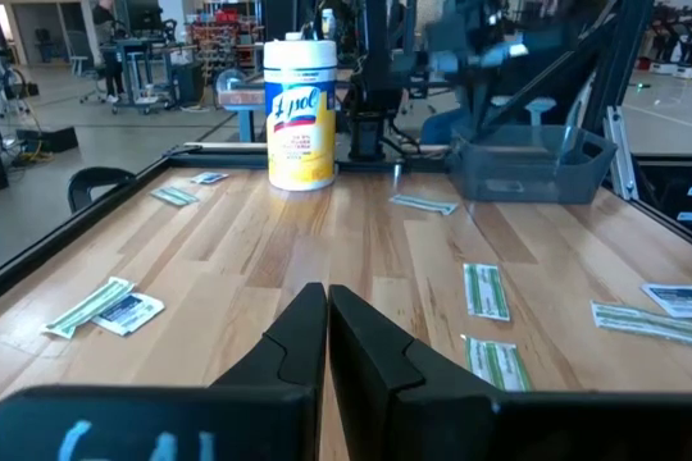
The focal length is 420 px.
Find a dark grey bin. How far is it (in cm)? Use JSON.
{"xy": [531, 164], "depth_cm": 55.3}
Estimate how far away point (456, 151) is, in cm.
62.2
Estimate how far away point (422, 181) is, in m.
0.677
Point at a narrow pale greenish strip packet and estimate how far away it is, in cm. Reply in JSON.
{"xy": [494, 360], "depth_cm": 31.5}
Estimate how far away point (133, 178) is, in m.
0.657
